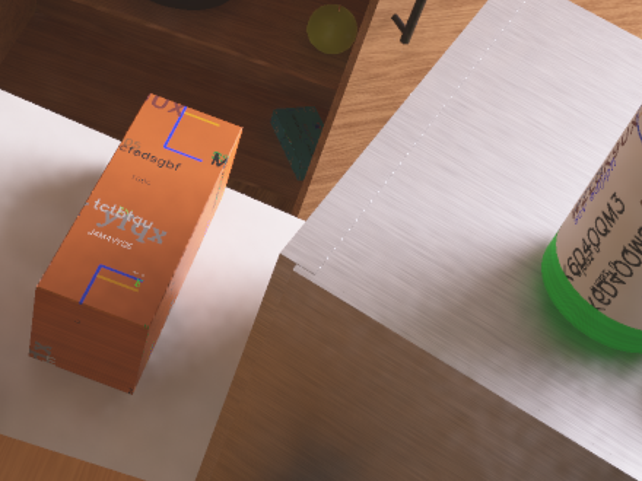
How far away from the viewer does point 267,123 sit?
1868 millimetres

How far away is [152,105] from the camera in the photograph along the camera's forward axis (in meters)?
0.74

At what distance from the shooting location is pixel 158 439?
662 mm

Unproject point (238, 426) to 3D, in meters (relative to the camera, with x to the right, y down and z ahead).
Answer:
(-0.039, 0.087, 0.496)

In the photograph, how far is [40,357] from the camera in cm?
67.2

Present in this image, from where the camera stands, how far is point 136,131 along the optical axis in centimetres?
72.3

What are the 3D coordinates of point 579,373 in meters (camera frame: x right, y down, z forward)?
(0.101, 0.052, 0.415)

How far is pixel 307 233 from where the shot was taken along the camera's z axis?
1.391 feet

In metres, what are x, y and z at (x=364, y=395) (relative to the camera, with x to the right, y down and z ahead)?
(0.018, 0.064, 0.437)

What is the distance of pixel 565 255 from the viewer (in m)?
0.43

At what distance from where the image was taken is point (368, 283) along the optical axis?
0.42 m

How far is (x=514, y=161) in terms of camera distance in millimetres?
488

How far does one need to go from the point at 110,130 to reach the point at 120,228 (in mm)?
1127
